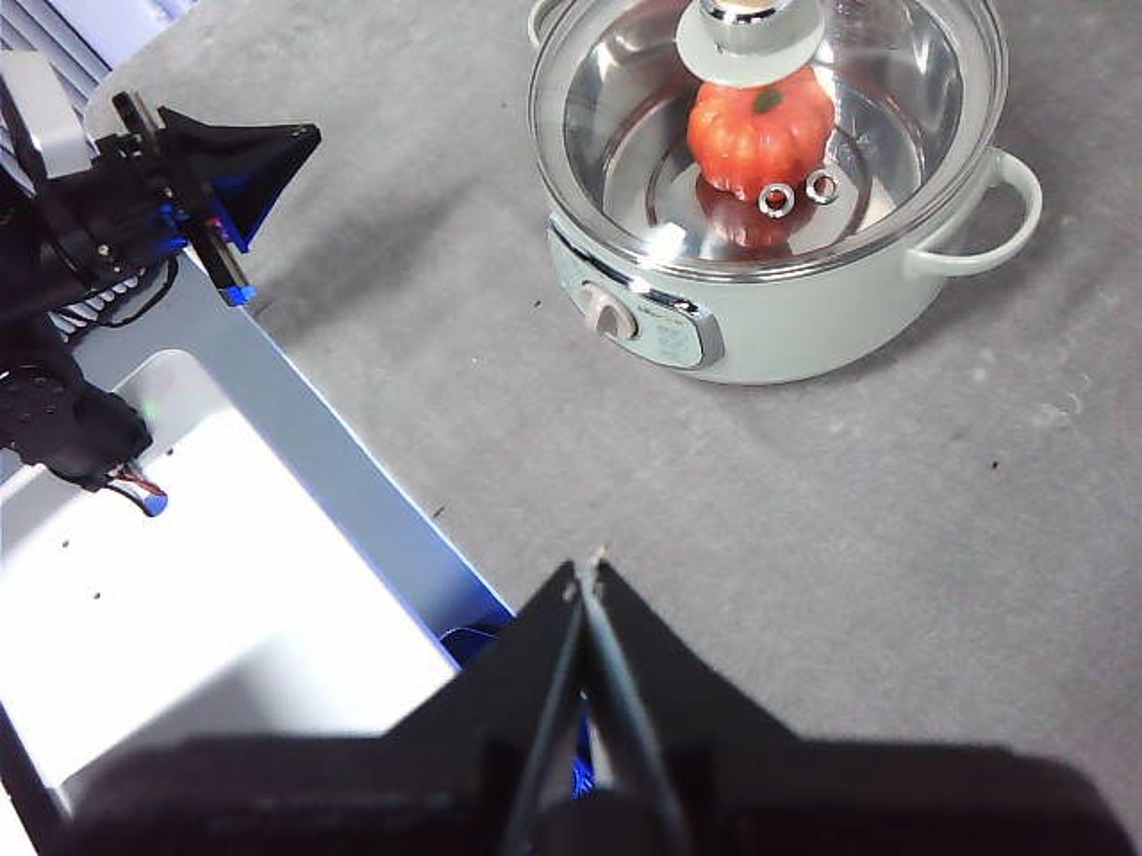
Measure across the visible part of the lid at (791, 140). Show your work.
Real size ≈ 22.7 cm
Edges: (534, 140), (989, 140)
Size in pixels = 989 − 534 = 455 px
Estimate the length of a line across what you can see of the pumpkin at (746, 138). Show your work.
Real size ≈ 8.0 cm
Edges: (690, 148), (831, 125)
Size in pixels = √((831 − 690)² + (148 − 125)²) = 143 px
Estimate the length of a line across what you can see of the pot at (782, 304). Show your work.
Real size ≈ 23.7 cm
Edges: (548, 191), (1041, 191)
Size in pixels = 1041 − 548 = 493 px
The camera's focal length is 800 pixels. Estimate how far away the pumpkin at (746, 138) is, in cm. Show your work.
Distance from the camera = focal length × real size / size in pixels = 800 × 8.0 / 143 = 44.8 cm
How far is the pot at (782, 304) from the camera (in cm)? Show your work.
Distance from the camera = focal length × real size / size in pixels = 800 × 23.7 / 493 = 38.5 cm
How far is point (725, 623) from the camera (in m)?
0.45
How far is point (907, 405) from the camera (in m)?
0.48
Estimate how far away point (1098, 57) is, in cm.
53.7
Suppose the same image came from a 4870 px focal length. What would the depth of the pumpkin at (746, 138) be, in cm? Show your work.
Distance from the camera = focal length × real size / size in pixels = 4870 × 8.0 / 143 = 272.4 cm
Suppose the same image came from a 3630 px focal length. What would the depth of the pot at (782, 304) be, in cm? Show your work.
Distance from the camera = focal length × real size / size in pixels = 3630 × 23.7 / 493 = 174.5 cm
